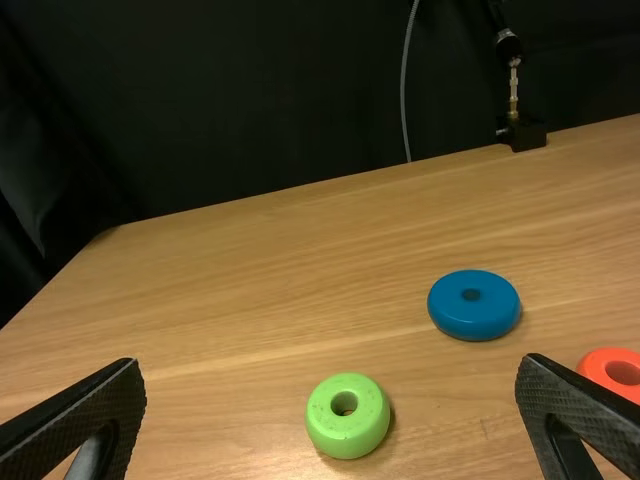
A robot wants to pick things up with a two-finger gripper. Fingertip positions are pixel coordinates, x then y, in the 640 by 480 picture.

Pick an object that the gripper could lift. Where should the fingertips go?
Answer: [[414, 309], [535, 311]]

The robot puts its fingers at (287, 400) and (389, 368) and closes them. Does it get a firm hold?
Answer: No

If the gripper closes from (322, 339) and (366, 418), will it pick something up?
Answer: No

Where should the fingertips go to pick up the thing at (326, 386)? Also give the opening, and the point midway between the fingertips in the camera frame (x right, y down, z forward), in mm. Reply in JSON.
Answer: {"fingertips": [[292, 440], [406, 403]], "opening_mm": 74, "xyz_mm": [16, 114, 241]}

